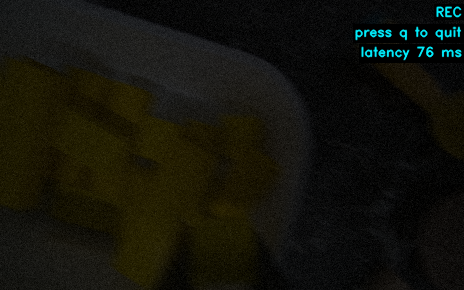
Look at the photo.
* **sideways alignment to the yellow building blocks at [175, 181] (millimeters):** 33 to the left
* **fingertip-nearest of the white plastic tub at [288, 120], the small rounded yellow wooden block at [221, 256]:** small rounded yellow wooden block
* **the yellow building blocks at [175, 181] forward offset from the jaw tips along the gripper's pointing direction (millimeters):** 22
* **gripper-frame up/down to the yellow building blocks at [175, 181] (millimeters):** 23 up
